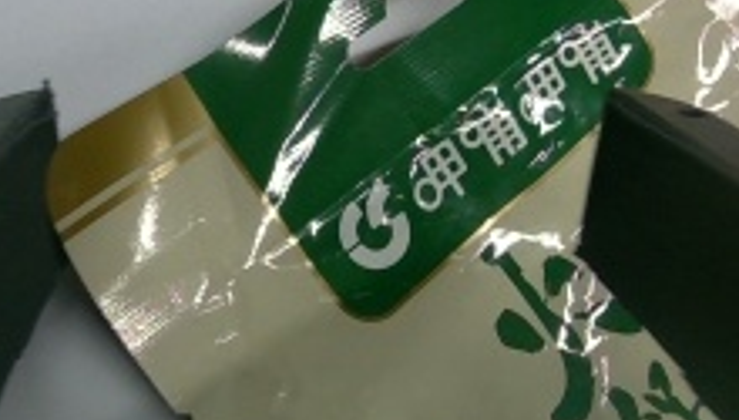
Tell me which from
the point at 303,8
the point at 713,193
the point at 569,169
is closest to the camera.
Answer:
the point at 713,193

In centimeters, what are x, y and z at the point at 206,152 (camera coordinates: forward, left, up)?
(10.6, 2.4, 0.8)

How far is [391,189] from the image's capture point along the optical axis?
116 mm

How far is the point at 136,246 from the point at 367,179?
3.7 centimetres

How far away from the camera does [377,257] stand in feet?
0.376

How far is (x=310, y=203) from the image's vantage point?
112mm

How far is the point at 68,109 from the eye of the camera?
0.350 ft

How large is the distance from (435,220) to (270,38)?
0.127ft

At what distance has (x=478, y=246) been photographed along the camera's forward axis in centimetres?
12.2

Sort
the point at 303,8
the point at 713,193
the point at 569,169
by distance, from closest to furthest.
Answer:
the point at 713,193 < the point at 303,8 < the point at 569,169

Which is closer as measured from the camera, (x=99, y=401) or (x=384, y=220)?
(x=99, y=401)

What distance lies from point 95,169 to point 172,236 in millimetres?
15

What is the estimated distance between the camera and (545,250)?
0.414 ft

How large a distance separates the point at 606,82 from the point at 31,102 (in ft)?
0.314

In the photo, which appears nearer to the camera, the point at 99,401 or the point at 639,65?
the point at 99,401

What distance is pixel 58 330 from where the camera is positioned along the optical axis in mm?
97

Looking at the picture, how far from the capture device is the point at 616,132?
0.098 m

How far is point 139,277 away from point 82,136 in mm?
21

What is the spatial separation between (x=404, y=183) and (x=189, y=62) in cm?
4.0

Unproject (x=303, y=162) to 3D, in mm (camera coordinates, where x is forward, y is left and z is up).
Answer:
(111, 10, 7)

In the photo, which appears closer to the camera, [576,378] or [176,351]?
[176,351]

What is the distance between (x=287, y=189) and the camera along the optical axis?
11.1 cm

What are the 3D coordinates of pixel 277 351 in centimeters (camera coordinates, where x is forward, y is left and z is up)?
(10.6, 1.4, -2.0)
